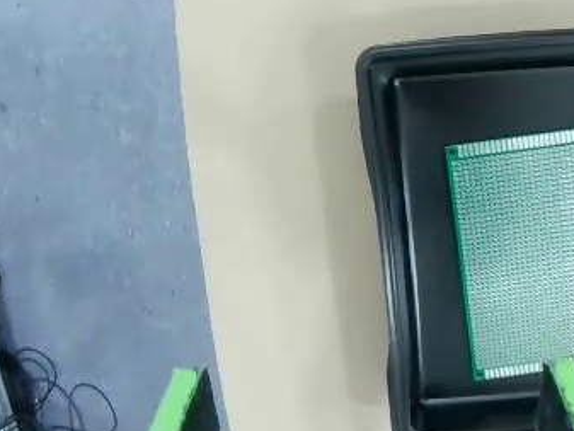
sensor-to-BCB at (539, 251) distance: 271 millimeters
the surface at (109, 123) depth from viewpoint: 1233 millimeters
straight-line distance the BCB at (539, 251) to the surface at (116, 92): 1088 millimeters
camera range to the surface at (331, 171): 285 millimeters
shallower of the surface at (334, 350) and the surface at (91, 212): the surface at (334, 350)
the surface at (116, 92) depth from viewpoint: 1215 millimeters
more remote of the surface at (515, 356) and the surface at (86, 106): the surface at (86, 106)
